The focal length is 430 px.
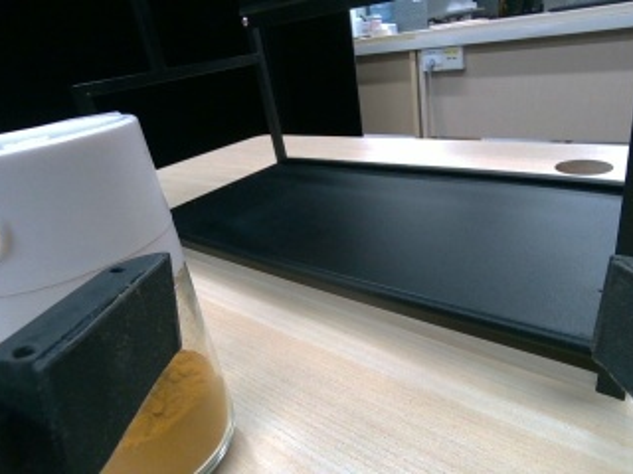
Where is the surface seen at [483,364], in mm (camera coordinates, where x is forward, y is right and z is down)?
(194, 78, 59)

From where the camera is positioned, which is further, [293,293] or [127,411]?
[293,293]

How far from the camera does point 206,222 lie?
0.39 m

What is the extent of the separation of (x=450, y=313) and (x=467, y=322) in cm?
1.0

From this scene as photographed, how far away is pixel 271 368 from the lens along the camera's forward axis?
21.9 cm

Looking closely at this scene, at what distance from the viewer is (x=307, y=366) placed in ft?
0.70

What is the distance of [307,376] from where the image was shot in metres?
0.21

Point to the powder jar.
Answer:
(52, 267)

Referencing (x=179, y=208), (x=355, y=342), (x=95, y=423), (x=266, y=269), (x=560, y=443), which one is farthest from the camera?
(x=179, y=208)

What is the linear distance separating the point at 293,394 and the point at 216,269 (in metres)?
0.15

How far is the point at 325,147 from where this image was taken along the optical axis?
2.144 feet

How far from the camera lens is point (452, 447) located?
160 millimetres

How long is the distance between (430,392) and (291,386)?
0.06m

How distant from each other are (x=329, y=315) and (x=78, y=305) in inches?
7.68

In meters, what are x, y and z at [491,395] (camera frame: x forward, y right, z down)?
(0.178, 0.074, 0.068)

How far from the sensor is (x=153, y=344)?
7.7 centimetres

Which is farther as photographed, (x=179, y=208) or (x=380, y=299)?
(x=179, y=208)

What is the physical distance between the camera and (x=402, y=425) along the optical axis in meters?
0.17
